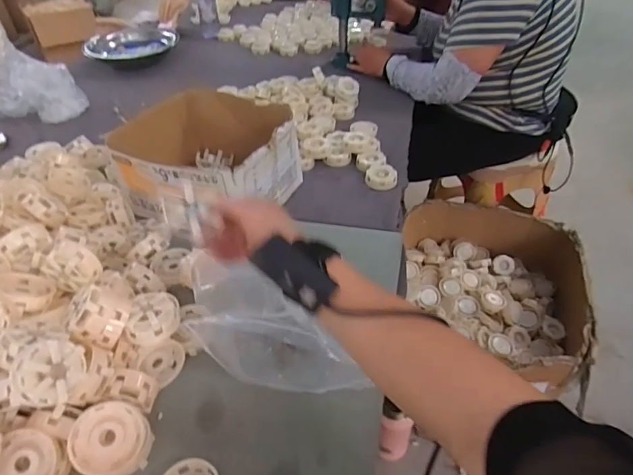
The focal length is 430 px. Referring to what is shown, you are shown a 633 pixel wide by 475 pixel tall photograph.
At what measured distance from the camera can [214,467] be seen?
18.85 inches

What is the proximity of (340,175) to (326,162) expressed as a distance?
0.174 ft

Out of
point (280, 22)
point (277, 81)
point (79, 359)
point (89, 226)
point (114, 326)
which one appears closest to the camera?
point (79, 359)

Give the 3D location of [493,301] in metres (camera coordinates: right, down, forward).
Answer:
(0.463, 0.167, 1.125)

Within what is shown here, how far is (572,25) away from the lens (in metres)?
1.055

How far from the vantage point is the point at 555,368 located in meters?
0.919

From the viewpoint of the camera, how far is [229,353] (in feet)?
1.858

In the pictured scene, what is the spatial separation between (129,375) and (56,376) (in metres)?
0.083

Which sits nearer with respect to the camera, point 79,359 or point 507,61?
point 79,359

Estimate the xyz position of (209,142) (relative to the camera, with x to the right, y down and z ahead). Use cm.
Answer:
(-23.0, -20.6, 92.5)

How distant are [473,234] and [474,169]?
7.96 inches

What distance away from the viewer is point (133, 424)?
1.481 feet

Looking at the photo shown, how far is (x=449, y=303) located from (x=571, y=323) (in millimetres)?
303

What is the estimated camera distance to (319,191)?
0.842m

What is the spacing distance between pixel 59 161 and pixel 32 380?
0.568 meters

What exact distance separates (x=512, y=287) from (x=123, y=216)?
3.372 feet

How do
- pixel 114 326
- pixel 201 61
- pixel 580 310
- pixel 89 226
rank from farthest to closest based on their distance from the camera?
pixel 201 61, pixel 580 310, pixel 89 226, pixel 114 326

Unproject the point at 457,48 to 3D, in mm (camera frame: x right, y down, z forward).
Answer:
(340, -456, 1034)

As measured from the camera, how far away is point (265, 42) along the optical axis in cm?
150.6

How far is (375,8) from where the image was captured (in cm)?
124.6

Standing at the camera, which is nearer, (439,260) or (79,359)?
(79,359)

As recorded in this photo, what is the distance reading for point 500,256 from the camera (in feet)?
4.242

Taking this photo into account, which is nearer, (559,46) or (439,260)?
(559,46)
